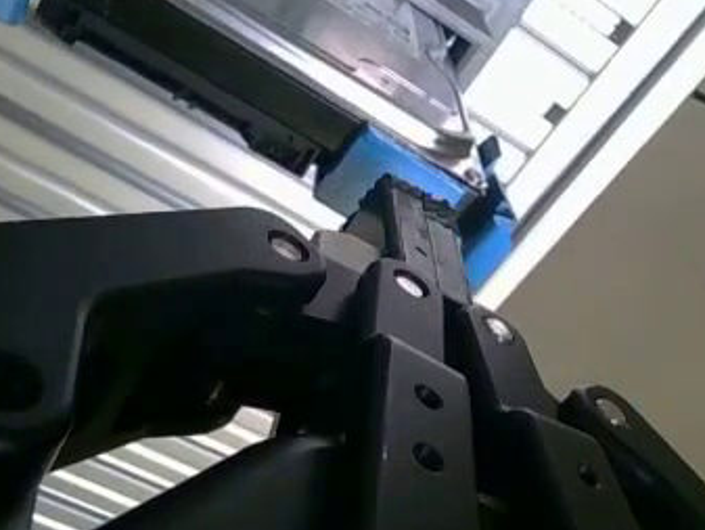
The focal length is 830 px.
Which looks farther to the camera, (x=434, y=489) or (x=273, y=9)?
(x=273, y=9)

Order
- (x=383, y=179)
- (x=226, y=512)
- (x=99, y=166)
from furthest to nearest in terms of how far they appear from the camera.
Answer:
(x=99, y=166) > (x=383, y=179) > (x=226, y=512)

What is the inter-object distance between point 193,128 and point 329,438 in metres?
0.266

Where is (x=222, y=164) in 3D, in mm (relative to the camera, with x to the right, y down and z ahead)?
(-54, -42, 348)

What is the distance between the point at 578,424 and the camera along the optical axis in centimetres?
11.3

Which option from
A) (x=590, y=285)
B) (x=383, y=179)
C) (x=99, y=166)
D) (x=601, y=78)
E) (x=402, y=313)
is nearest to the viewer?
(x=402, y=313)

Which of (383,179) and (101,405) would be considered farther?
(383,179)

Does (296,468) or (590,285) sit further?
(590,285)

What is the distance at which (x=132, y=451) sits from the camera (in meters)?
0.444

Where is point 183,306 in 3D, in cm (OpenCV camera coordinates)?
(-2.0, 0.5, 9.8)

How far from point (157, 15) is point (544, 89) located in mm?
204

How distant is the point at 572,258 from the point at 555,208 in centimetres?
103.3

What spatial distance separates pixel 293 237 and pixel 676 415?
5.193 ft

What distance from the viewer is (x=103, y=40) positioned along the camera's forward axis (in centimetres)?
16.3

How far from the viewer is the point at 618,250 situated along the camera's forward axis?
1.344 metres

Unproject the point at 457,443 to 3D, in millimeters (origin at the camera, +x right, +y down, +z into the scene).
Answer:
(11, 19, 90)

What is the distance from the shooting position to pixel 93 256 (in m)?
0.092

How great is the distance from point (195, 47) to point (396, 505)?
0.114m

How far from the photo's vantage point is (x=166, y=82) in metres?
0.168

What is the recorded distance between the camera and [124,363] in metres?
0.095

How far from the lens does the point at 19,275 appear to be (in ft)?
0.275

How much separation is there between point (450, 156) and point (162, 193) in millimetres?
207

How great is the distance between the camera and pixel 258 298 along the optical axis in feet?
0.347
